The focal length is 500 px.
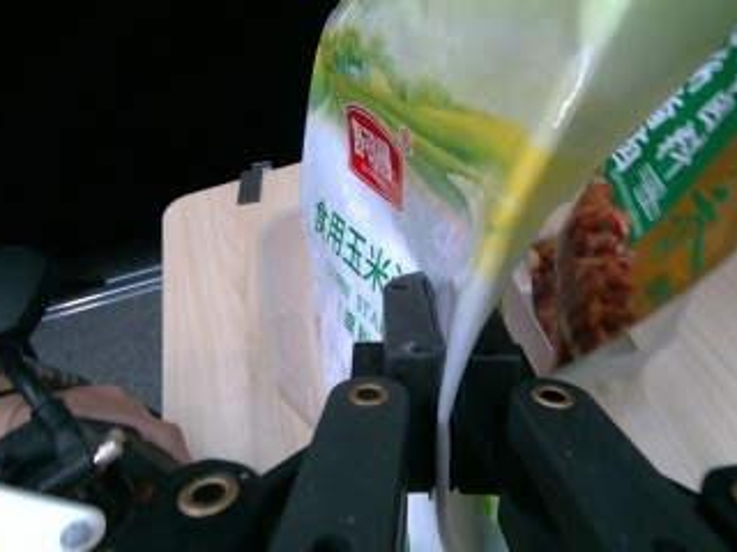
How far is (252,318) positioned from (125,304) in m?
0.989

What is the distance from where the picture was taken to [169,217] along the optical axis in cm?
47.3

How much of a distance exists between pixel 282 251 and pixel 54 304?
1202 mm

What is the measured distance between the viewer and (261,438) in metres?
0.333

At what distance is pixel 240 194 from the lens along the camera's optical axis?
47.7cm

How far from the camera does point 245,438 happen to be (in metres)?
0.334

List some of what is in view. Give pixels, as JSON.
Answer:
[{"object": "starch bag", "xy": [401, 162]}]

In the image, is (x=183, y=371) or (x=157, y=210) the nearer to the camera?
(x=183, y=371)

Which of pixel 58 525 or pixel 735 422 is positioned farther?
pixel 735 422

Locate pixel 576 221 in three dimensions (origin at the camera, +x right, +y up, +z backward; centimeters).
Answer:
(13.4, 3.5, -31.9)

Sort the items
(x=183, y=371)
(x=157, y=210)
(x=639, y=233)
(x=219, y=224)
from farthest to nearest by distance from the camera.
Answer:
(x=157, y=210), (x=219, y=224), (x=183, y=371), (x=639, y=233)

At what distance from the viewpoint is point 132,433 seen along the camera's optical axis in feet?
0.664

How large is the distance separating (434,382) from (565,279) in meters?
0.259

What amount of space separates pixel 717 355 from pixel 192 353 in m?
0.367

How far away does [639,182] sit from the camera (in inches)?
10.70

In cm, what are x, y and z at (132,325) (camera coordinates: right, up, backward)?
(-56.2, -11.8, -119.9)

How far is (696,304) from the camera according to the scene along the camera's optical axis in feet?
1.130

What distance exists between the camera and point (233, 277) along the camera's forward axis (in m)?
0.419
